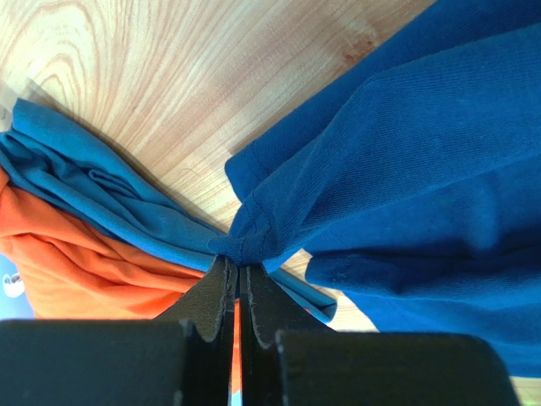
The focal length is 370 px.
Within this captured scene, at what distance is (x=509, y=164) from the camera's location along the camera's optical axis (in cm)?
13.7

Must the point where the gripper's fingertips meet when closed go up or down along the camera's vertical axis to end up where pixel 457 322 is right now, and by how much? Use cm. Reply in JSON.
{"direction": "down", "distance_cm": 4.3}

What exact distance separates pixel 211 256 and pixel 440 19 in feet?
0.53

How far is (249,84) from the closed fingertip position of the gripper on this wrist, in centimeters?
7.0

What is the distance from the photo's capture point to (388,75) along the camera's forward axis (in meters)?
0.12

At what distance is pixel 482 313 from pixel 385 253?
55mm

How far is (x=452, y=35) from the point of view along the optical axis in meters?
0.12

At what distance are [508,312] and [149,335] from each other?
0.657 ft

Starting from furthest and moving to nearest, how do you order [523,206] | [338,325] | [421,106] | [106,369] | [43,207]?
[338,325] → [43,207] → [523,206] → [421,106] → [106,369]

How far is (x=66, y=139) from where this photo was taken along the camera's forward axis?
193mm

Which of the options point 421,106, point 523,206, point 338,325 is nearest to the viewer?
point 421,106

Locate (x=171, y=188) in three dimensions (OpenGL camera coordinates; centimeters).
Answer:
(-6.0, 0.9, -21.9)

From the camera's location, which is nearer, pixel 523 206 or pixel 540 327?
pixel 523 206

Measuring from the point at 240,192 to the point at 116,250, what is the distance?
86 mm

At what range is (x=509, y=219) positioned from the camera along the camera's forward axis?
6.03 inches

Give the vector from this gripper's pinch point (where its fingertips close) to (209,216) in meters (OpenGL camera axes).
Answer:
(-0.026, 0.012, -0.078)

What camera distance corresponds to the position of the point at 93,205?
0.645 ft

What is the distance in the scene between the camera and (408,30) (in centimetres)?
11.9

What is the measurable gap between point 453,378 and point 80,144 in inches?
8.25

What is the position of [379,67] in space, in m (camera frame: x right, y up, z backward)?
(0.037, 0.046, -0.128)

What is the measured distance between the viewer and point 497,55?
0.11 metres

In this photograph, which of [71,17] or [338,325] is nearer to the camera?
[71,17]

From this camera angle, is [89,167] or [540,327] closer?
[540,327]

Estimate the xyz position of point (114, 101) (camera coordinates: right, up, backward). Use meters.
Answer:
(-0.080, 0.052, -0.182)

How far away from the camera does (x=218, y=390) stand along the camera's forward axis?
5.7 cm

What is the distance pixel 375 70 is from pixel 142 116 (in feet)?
0.38

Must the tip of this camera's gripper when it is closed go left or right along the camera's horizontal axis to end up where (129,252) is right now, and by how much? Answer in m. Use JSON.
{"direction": "left", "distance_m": 0.072}
